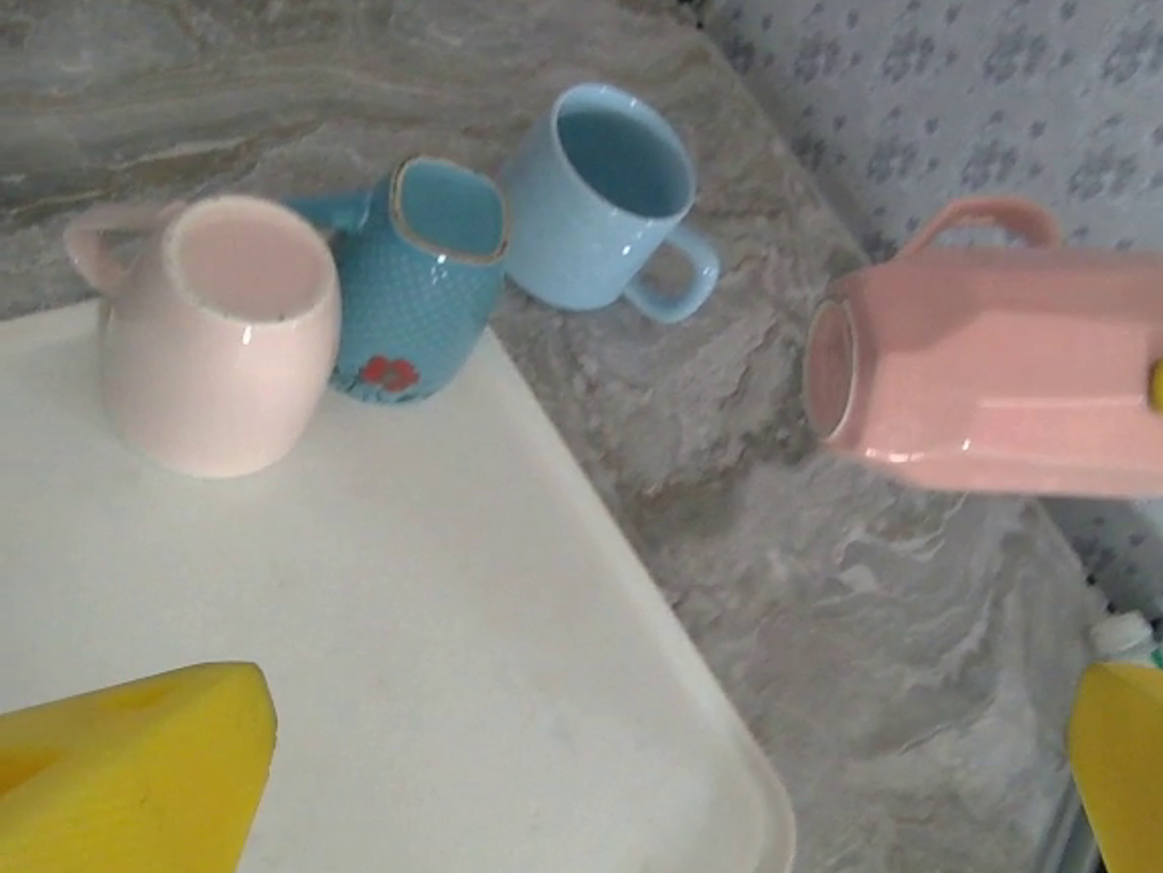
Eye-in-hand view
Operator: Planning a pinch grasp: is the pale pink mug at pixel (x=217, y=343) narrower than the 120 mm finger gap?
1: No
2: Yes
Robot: 2
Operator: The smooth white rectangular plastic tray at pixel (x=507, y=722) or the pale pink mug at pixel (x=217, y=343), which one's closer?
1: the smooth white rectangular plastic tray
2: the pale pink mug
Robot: 2
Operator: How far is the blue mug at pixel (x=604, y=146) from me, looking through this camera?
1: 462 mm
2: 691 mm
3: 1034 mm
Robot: 1
